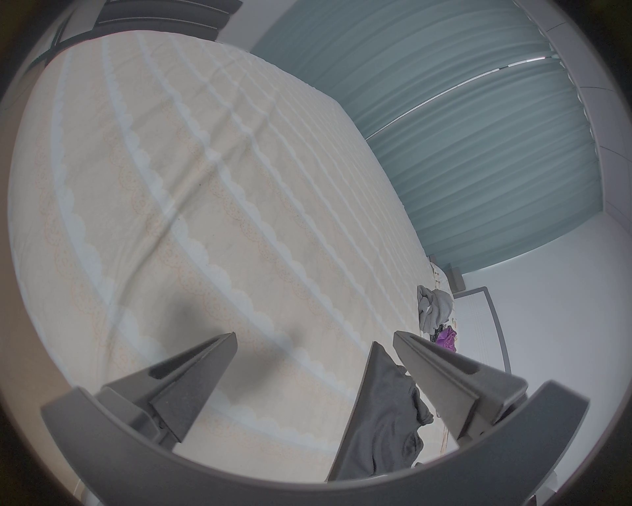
**At what distance from the camera does point (385, 122) appear, in centimetres?**
Approximately 112.2 cm.

**Determine whether point (305, 320) or point (394, 376) is closer to the camera.**
Point (305, 320) is closer.

**I need to know which is nearer the camera, point (362, 267) or point (339, 153).**
Point (362, 267) is closest.

